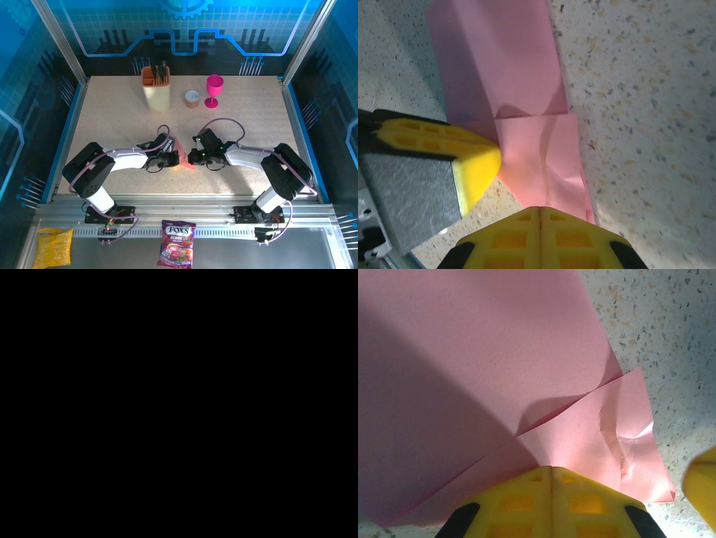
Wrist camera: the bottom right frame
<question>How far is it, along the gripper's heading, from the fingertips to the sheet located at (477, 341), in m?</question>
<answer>0.006</answer>
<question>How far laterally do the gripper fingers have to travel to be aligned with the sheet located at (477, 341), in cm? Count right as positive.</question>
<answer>-2.4</answer>
